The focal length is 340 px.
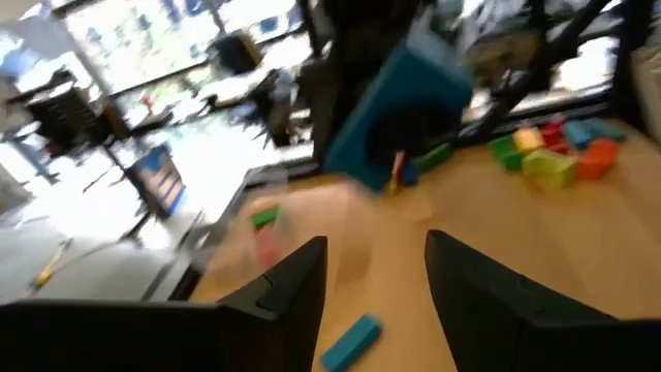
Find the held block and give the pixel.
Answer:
[406, 95]

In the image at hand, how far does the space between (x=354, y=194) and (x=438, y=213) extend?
0.541 ft

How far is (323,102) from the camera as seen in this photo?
0.631 ft

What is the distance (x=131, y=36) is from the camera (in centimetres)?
314.4

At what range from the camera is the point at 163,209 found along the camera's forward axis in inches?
106.54

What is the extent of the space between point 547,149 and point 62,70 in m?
2.421

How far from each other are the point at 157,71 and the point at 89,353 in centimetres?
386.4

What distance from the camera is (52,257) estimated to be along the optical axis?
8.878ft

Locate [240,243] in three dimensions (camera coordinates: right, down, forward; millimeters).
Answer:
(-136, 78, 487)

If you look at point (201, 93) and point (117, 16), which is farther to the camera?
point (117, 16)

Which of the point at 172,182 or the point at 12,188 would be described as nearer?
the point at 172,182

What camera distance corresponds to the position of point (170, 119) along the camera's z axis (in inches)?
79.41

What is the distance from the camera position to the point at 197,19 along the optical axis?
9.998ft

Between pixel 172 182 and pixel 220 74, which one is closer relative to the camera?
pixel 172 182

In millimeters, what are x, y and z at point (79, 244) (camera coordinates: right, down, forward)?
(-2124, 458, 2759)

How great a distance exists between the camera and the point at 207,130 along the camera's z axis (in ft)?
11.704

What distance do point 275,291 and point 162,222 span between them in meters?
2.948

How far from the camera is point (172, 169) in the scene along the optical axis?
115.33 inches
